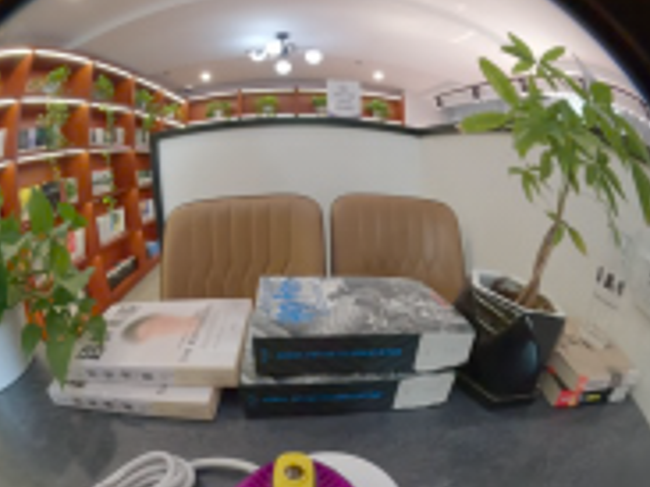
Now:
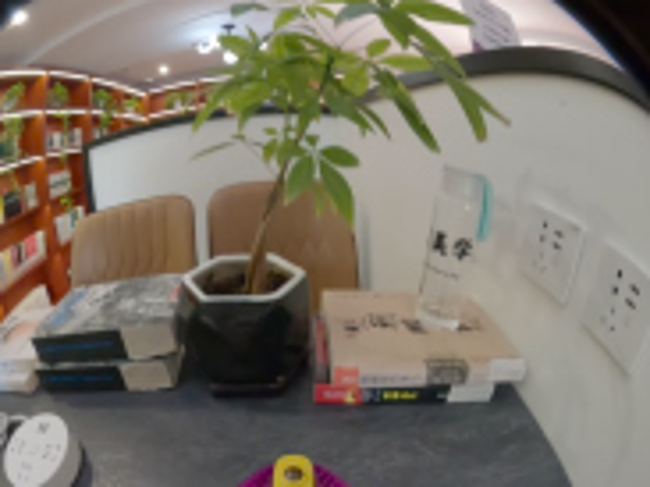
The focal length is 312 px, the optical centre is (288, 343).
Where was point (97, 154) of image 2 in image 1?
[165, 147]
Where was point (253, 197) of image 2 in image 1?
[373, 208]
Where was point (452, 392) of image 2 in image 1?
[612, 394]
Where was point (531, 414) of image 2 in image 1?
[639, 409]
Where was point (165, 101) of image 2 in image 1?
[205, 109]
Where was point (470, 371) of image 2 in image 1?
[622, 377]
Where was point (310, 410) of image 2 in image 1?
[553, 414]
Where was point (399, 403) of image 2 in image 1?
[590, 404]
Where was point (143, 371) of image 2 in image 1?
[421, 385]
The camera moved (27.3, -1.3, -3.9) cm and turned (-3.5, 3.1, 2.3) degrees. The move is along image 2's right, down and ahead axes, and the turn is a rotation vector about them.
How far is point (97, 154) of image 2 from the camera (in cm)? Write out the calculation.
Match in image 1: (165, 147)
Lens distortion: too large to triangulate
Depth ≈ 102.1 cm
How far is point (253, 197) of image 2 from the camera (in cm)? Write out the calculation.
Match in image 1: (373, 208)
Lens distortion: too large to triangulate
Depth ≈ 77.9 cm
